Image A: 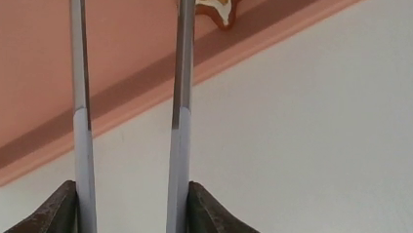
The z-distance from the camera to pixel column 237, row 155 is 0.30 m.
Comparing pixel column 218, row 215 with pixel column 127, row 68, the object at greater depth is pixel column 127, row 68.
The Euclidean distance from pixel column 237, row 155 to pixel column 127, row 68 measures 0.10 m.
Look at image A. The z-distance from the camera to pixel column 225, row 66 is 0.30 m.
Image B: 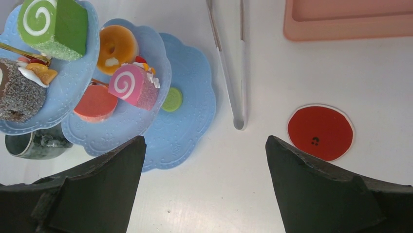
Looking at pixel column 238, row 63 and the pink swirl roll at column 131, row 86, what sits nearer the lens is the pink swirl roll at column 131, row 86.
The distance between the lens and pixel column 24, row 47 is 0.23 m.
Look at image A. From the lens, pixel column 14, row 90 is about 0.30 m away.
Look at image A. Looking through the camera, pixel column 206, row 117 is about 0.30 m away.
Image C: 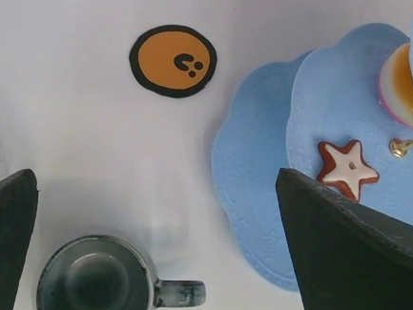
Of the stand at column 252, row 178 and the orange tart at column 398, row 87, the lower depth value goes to the orange tart.
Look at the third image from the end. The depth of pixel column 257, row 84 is 0.30 m.
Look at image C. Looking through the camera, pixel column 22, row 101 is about 0.37 m away.
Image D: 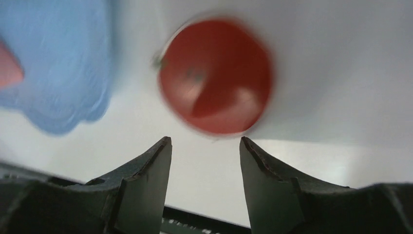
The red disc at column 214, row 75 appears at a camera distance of 0.13 m.
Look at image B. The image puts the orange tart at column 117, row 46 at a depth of 0.28 m.
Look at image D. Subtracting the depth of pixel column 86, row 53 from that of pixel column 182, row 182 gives 0.06 m.
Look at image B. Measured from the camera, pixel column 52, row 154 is 0.42 m away.
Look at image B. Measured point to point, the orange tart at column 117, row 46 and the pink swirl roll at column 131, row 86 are 0.07 m apart.
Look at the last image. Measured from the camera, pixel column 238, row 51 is 0.12 m away.
